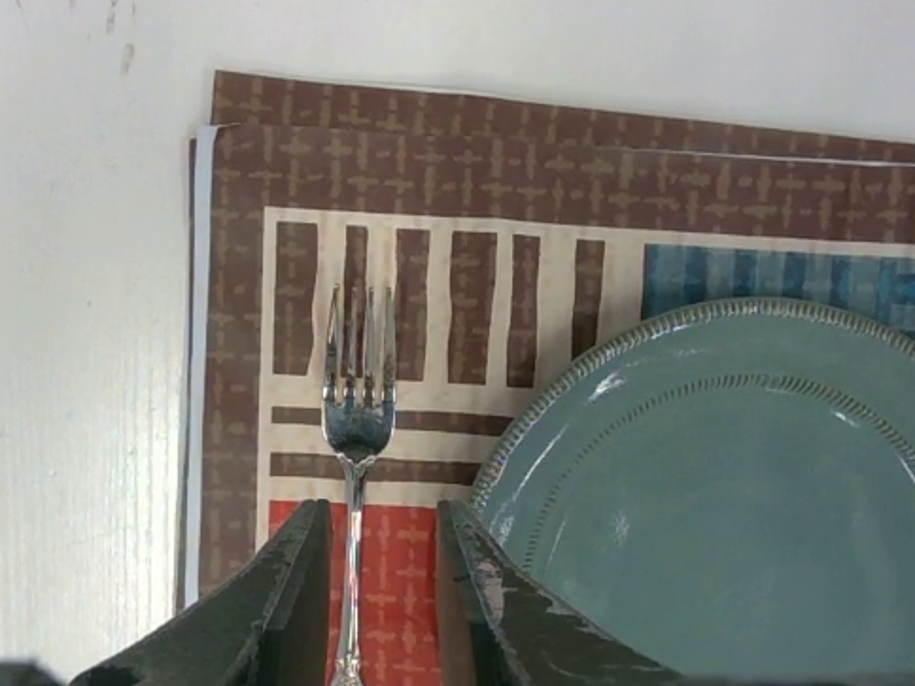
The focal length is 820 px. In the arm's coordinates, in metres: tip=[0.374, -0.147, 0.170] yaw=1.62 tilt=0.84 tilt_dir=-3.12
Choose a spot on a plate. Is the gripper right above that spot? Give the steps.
Plate: at (755, 488)
Where the gripper would land: (371, 447)
Gap right in the picture ≈ 0.142 m
Gap up in the picture ≈ -0.017 m
Picture right, in the arm's axes = (cos(yaw), sin(yaw)) = (cos(1.62), sin(1.62)) = (-0.049, 0.999)
Picture up, in the arm's axes = (-sin(yaw), cos(yaw)) = (-0.999, -0.049)
Move = gap right × picture right + gap up × picture up = 0.142 × (-0.049, 0.999) + (-0.017) × (-0.999, -0.049) = (0.010, 0.143) m
Goal = tip + move = (0.374, -0.147) + (0.010, 0.143) = (0.384, -0.004) m
Distance to move = √(0.010² + 0.143²) = 0.143 m
Lined up (within 0.02 m)? 0.143 ≥ 0.02, so no
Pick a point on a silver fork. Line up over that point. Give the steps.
Silver fork: at (360, 356)
Where the gripper would land: (371, 447)
Gap right in the picture ≈ -0.004 m
Gap up in the picture ≈ 0.033 m
Picture right, in the arm's axes = (cos(yaw), sin(yaw)) = (cos(1.62), sin(1.62)) = (-0.049, 0.999)
Picture up, in the arm's axes = (-sin(yaw), cos(yaw)) = (-0.999, -0.049)
Move = gap right × picture right + gap up × picture up = -0.004 × (-0.049, 0.999) + 0.033 × (-0.999, -0.049) = (-0.033, -0.006) m
Goal = tip + move = (0.374, -0.147) + (-0.033, -0.006) = (0.341, -0.153) m
Distance to move = √((-0.033)² + (-0.006)²) = 0.034 m
Already lined up (within 0.02 m)? 0.034 ≥ 0.02, so no
